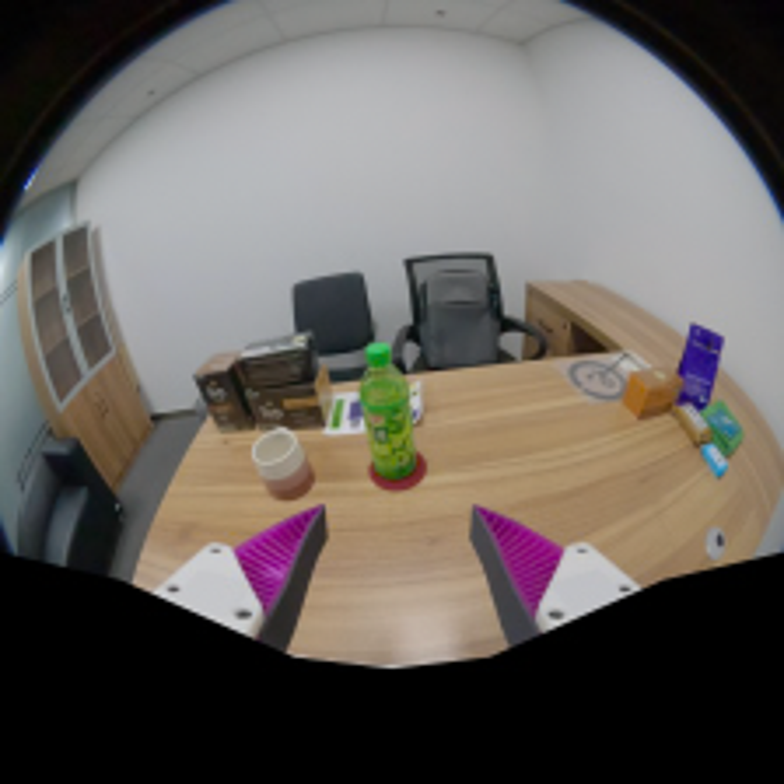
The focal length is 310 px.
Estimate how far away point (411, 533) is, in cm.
36.3
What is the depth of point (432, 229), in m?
1.411
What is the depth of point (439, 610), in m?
0.268
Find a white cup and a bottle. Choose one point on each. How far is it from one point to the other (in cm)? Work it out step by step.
White cup: pixel (288, 477), depth ≈ 40.9 cm
Bottle: pixel (386, 393), depth ≈ 37.3 cm
Difference across the image ≈ 18.7 cm
Depth difference = 40.9 - 37.3 = 3.6 cm
Total distance = √(difference across the image² + depth difference²) = √(18.7² + 3.6²) = 19.0 cm
